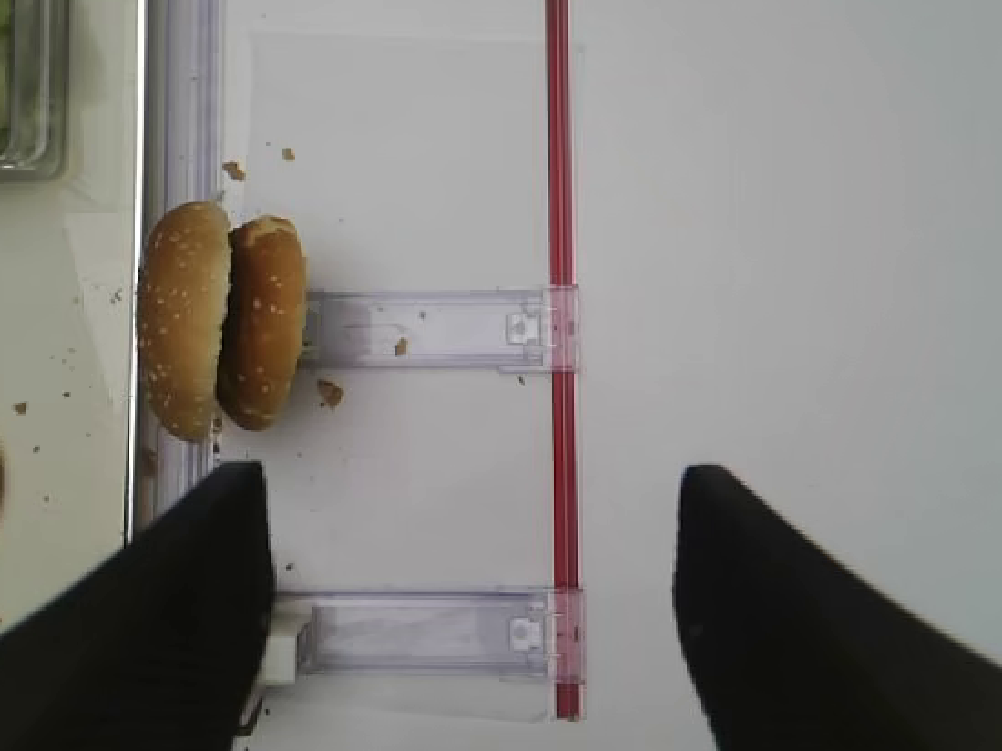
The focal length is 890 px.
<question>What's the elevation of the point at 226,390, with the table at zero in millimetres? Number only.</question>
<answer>65</answer>
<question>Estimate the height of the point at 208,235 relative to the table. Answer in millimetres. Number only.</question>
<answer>89</answer>
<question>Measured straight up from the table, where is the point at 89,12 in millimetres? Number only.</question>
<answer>0</answer>
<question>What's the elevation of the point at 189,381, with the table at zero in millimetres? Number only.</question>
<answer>97</answer>
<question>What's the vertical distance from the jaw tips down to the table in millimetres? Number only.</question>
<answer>280</answer>
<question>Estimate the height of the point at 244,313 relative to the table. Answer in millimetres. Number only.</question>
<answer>81</answer>
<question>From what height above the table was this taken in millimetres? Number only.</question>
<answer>402</answer>
